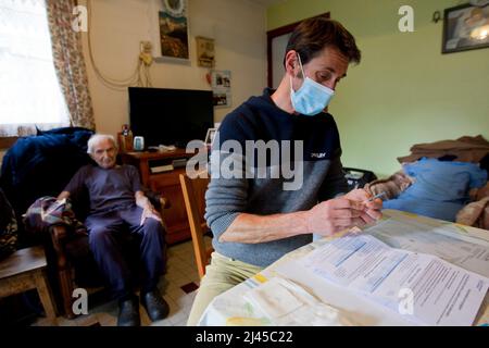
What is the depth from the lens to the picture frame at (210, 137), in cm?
267.2
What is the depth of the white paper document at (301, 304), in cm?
47.8
